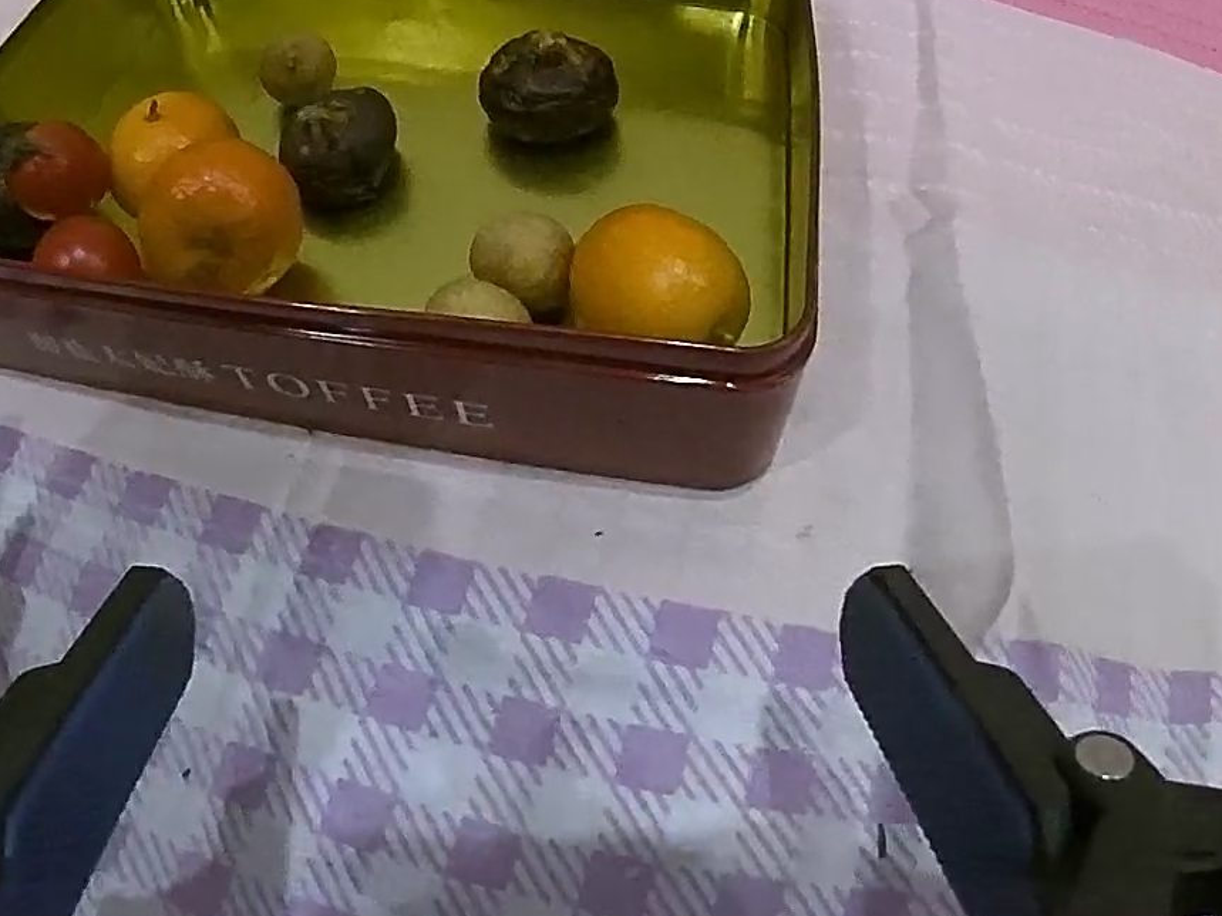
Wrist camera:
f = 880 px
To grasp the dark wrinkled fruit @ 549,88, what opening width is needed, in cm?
3.9 cm, roughly.

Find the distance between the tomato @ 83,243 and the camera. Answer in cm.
20.8 cm.

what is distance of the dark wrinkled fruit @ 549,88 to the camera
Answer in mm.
235 mm from the camera.

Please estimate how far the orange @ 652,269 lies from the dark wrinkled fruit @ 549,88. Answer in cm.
The distance is about 7.8 cm.

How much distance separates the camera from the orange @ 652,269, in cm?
That's 18.1 cm.

